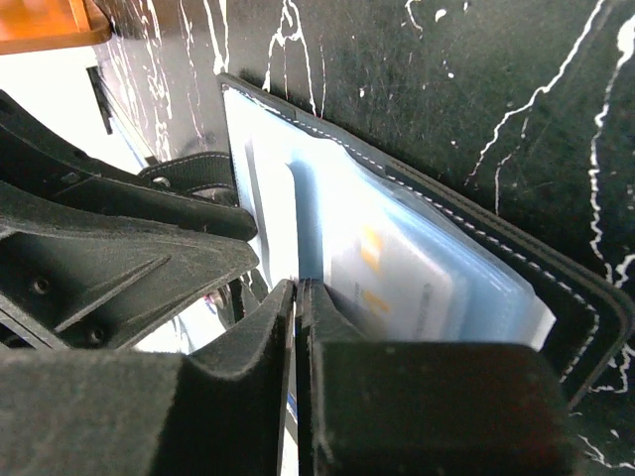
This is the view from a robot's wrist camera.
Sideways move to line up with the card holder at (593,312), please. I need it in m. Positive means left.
-0.05

